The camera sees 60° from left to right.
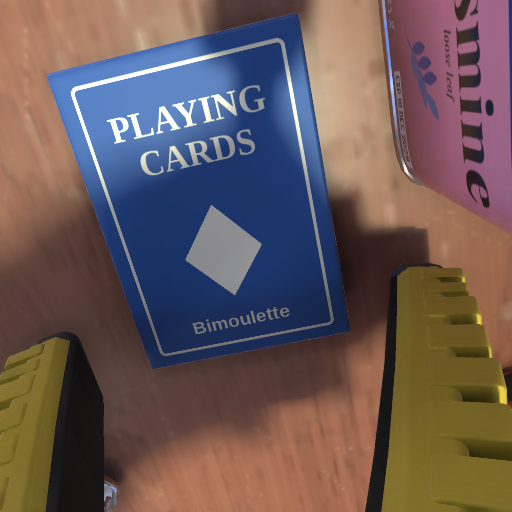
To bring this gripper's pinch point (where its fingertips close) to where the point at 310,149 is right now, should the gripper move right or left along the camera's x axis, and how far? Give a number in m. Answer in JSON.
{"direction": "right", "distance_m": 0.020}

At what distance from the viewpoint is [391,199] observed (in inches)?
5.69

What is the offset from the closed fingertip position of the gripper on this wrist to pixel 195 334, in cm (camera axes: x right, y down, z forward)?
(-1.4, -0.2, 0.2)

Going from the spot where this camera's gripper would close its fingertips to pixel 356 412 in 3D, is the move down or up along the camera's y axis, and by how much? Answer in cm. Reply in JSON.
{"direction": "down", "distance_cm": 3.5}

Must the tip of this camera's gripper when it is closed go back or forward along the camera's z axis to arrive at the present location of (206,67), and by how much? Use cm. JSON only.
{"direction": "back", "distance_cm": 2.5}

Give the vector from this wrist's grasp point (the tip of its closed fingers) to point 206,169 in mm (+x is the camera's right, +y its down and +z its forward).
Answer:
(-8, -50, -16)

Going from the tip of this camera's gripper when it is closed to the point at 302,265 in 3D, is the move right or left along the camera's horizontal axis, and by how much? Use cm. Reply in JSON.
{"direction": "right", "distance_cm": 1.9}

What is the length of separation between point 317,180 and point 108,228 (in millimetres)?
61

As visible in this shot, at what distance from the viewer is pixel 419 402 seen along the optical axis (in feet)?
0.25

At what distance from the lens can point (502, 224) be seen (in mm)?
86

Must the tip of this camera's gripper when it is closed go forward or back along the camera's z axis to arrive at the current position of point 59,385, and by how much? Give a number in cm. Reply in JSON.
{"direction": "back", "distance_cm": 2.7}

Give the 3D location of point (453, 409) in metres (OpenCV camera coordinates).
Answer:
(0.033, 0.025, 0.073)

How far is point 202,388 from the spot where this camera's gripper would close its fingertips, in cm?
4.4

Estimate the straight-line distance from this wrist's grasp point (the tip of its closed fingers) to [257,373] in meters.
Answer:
0.04

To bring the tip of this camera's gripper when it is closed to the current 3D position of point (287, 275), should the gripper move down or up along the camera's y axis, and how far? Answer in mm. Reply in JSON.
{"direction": "up", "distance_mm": 21}

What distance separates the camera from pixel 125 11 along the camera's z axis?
125 millimetres

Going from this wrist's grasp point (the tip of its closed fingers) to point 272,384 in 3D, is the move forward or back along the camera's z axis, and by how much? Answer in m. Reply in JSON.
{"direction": "forward", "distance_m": 0.032}

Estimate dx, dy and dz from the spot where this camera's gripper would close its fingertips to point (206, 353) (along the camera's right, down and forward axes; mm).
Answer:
(-11, 5, 5)

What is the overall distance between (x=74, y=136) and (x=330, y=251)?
78mm

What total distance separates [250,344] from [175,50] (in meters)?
0.09
